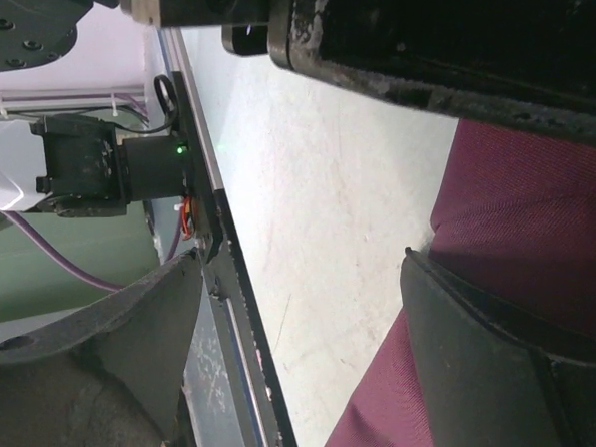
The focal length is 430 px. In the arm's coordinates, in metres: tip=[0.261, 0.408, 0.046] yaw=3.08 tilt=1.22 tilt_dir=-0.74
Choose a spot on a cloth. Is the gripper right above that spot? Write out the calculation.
Cloth: pixel (581, 229)
Going straight down, the gripper lands at: (385, 241)
Error right in the image ~ 0.073 m
Error up in the image ~ 0.027 m
Image right, in the arm's axes = (cos(yaw), sin(yaw)) = (cos(3.08), sin(3.08)) = (-0.998, 0.062)
Image up, in the arm's axes = (-sin(yaw), cos(yaw)) = (-0.062, -0.998)
Move = error right * image right + error up * image up = 0.073 * (-0.998, 0.062) + 0.027 * (-0.062, -0.998) = (-0.075, -0.022) m
Goal = tip + move = (0.261, 0.408) + (-0.075, -0.022) = (0.186, 0.386) m
Distance to move = sqrt((-0.075)**2 + (-0.022)**2) = 0.078 m
Lined up (within 0.02 m)? 0.078 >= 0.02, so no
